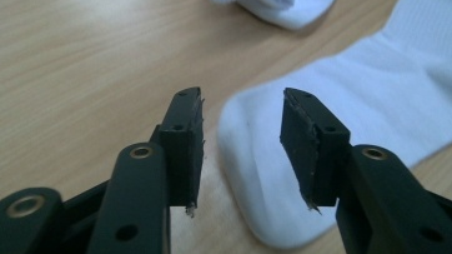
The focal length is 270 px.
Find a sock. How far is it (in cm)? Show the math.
Position in the image: (402, 86)
Edges: (340, 54), (412, 165)
Size in the image = sqrt((412 - 340)^2 + (165 - 54)^2) = 132 px
Real size ≈ 8.2 cm
Distance from the camera = focal length * real size / size in the image = 270 * 8.2 / 132 = 16.8 cm
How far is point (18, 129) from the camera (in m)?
0.155
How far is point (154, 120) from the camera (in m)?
0.158
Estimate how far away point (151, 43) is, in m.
0.189
